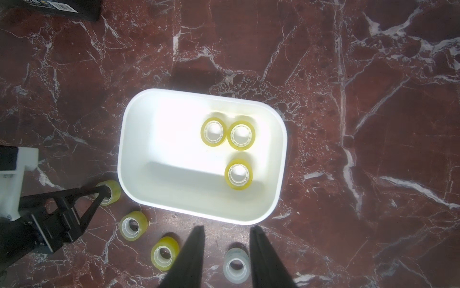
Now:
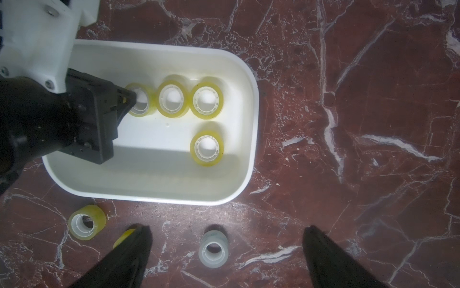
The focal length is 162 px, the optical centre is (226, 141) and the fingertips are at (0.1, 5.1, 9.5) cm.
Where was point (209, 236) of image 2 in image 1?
[233, 253]
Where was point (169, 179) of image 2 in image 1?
[203, 197]
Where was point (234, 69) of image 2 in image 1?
[267, 115]
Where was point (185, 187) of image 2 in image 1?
[219, 206]
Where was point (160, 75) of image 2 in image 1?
[206, 111]
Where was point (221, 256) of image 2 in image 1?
[243, 273]
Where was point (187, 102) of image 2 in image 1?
[226, 134]
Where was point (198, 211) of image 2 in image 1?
[225, 228]
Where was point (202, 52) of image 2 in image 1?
[244, 103]
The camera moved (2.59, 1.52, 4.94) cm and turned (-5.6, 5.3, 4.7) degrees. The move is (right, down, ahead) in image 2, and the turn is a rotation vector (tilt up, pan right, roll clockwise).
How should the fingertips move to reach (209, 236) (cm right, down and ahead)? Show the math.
Match in image 1: (233, 253)
Lens distortion: small
With the camera's turn undone = (233, 253) rotated by (5.6, -5.3, -4.7) degrees = (226, 231)
Parallax in x = 226 − 209 = 17 px
Pixels from centre = 226 − 226 = 0 px
Depth = (focal length × move right − pixels from centre × move ahead) / parallax = (162 × 2.59 − 0 × 4.94) / 17 = (419.58 − 0) / 17 = 419.58 / 17 = 24.7 cm
Right of the camera ≈ -2.5 cm
Down from the camera ≈ 13.5 cm
From the fingertips = (right, down, depth) − fingertips = (-2.5, 13.5, 24.7) − (0.1, 5.1, 9.5) = (-2.6, 8.4, 15.2) cm
Between the fingers? no
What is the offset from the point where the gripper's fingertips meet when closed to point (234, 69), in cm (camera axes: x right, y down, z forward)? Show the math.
Match in image 1: (267, 115)
Lens distortion: small, but non-square pixels can throw off triangulation
Depth by eye ≈ 19.0 cm
Right of the camera ≈ 1.0 cm
Down from the camera ≈ -7.9 cm
From the fingertips = (right, down, depth) − fingertips = (1.0, -7.9, 19.0) − (0.1, 5.1, 9.5) = (0.9, -13.0, 9.5) cm
Between the fingers? no
